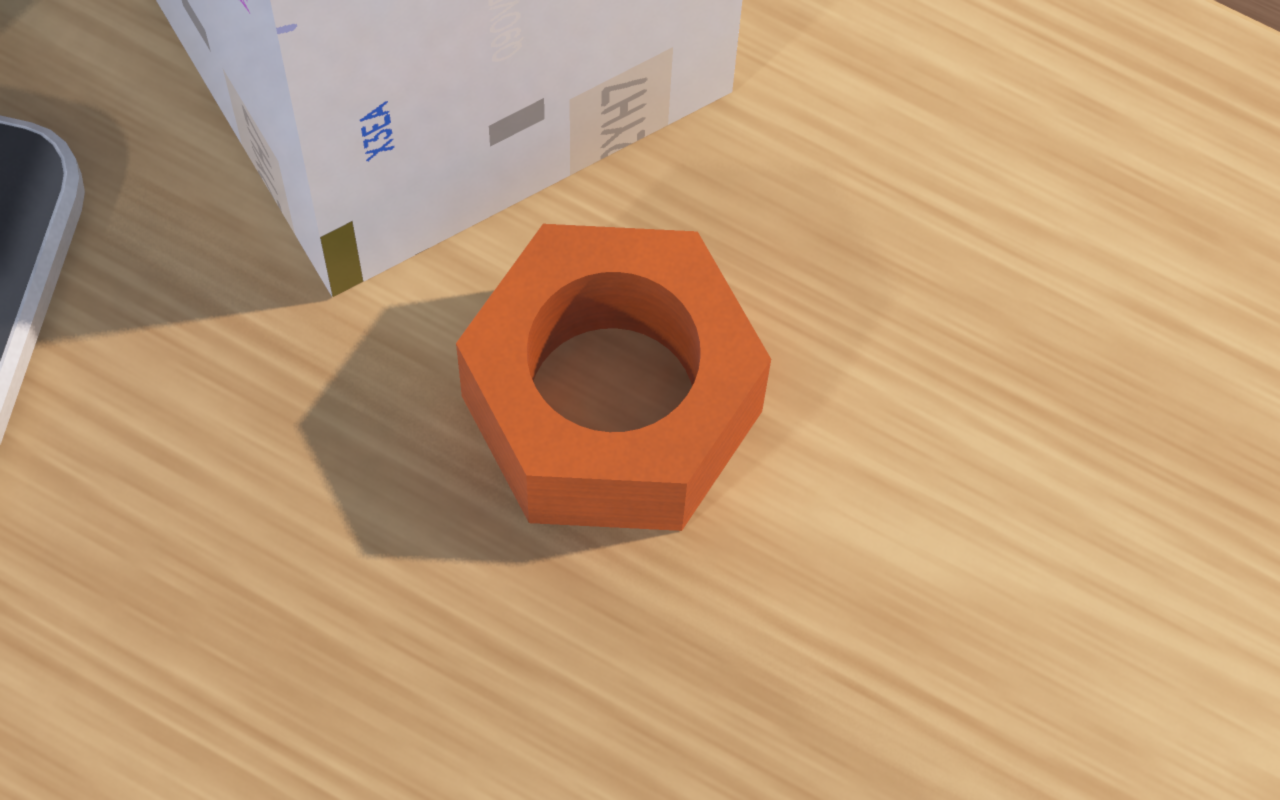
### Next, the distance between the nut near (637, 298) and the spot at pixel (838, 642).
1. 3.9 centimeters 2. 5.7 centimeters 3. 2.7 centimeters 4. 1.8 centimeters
2

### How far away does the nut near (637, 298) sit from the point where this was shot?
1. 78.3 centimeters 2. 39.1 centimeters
2

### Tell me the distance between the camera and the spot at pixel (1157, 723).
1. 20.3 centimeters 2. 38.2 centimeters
2

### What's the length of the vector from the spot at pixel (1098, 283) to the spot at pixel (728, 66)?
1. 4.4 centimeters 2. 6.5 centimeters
2

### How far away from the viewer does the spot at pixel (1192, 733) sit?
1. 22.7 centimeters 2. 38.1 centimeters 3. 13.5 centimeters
2

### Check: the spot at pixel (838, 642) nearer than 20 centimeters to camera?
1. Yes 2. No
2

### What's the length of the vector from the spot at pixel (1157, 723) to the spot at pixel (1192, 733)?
0.5 centimeters

